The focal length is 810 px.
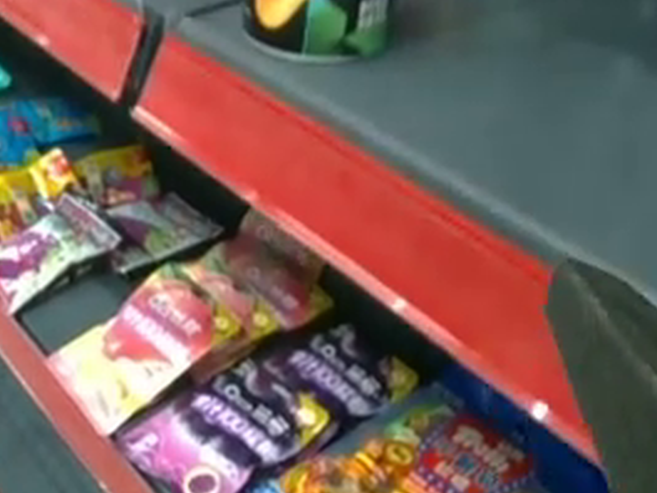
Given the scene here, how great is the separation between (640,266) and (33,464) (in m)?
1.016

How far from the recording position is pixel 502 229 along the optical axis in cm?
27.7

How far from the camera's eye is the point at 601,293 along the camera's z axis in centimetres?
12.5

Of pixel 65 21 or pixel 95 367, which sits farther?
pixel 95 367

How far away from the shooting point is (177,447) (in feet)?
2.174

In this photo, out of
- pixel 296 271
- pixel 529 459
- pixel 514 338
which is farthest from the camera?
pixel 296 271

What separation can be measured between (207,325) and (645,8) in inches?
17.41

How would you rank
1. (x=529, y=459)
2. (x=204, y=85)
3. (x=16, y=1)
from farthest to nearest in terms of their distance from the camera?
(x=529, y=459), (x=16, y=1), (x=204, y=85)

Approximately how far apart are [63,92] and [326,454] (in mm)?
697

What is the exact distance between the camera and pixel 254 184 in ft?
1.082

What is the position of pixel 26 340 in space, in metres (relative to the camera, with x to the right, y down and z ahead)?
(-0.291, 0.091, 0.759)

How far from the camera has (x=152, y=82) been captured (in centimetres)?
36.1

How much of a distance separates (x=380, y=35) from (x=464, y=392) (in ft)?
1.415

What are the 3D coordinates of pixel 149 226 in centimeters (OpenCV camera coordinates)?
(-19.7, -2.2, 90.2)

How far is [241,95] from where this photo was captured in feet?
1.091

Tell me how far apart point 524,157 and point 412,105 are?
46 millimetres

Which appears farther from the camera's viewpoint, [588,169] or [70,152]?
[70,152]

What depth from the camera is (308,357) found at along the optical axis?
2.501 feet

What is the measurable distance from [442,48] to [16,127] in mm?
778

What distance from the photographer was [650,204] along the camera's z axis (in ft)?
0.980

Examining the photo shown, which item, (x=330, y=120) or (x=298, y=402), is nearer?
(x=330, y=120)

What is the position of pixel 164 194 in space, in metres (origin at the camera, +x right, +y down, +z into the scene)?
(-0.194, -0.062, 0.971)

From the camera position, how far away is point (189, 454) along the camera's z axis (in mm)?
656
